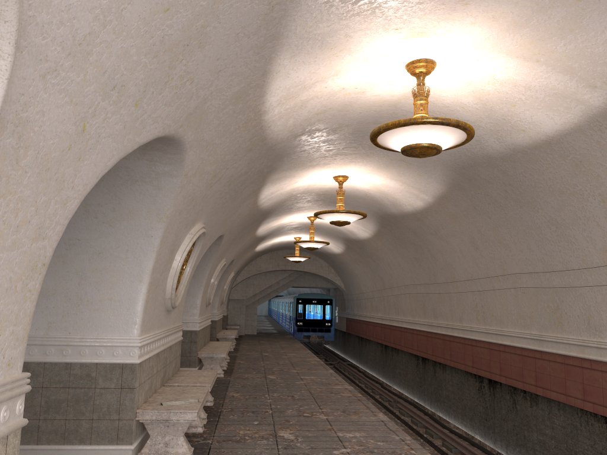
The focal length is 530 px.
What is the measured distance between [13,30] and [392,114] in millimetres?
5561

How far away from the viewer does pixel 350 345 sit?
79.5 feet

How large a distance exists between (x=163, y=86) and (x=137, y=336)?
3.03m

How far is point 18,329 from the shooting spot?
2.50 m

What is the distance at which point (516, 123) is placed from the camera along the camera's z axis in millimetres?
6021

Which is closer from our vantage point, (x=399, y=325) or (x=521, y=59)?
(x=521, y=59)

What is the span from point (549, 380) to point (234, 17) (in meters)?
7.17

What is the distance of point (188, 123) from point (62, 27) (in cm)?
202

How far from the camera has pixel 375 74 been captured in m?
5.42

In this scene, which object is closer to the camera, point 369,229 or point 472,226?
point 472,226

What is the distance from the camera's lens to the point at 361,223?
14056mm

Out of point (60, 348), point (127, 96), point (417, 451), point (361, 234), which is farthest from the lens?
point (361, 234)

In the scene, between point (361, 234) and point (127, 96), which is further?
point (361, 234)

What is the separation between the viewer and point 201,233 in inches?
272

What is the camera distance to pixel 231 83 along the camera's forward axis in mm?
4042

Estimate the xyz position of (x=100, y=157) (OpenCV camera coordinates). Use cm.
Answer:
(-112, -39, 290)

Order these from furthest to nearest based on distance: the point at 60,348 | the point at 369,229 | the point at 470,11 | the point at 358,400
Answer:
the point at 369,229 → the point at 358,400 → the point at 60,348 → the point at 470,11

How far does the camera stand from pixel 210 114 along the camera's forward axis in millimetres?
4213

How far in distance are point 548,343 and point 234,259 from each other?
1010 cm

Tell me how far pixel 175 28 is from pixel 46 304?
3.61 metres

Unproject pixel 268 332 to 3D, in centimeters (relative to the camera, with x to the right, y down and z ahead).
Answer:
(-186, 554, 2770)

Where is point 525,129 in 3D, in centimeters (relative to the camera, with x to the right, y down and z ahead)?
(255, -113, 603)

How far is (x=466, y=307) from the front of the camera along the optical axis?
1091 centimetres
